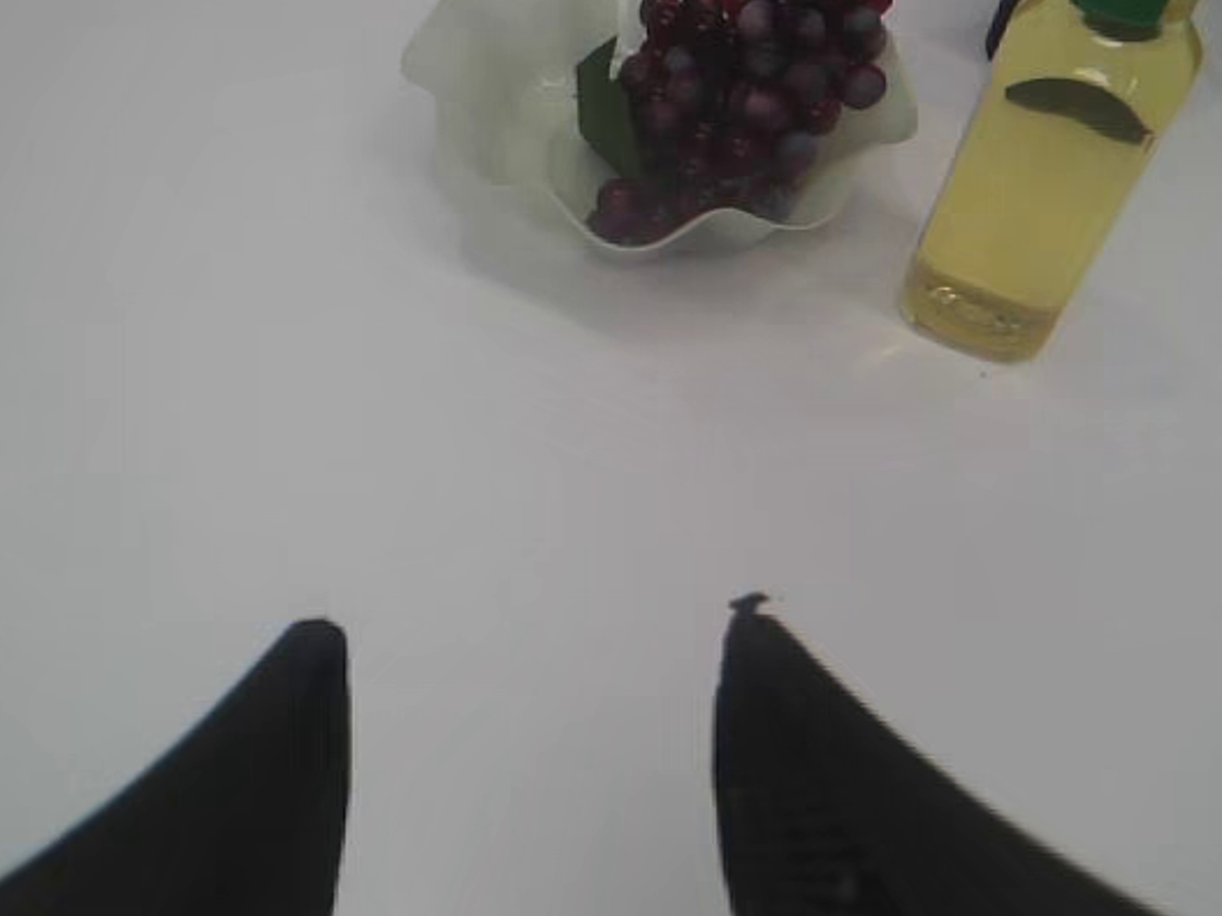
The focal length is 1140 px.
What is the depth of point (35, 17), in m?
0.594
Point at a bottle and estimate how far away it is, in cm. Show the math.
Position in the image: (1100, 52)
Edges: (996, 64), (1158, 139)
Size in pixels = sqrt((1158 - 996)^2 + (139 - 64)^2) = 179 px
Actual size ≈ 5.6 cm
Depth = focal length * actual size / size in pixels = 1140 * 5.6 / 179 = 35.7 cm
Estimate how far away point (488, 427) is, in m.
0.436
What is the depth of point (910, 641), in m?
0.384
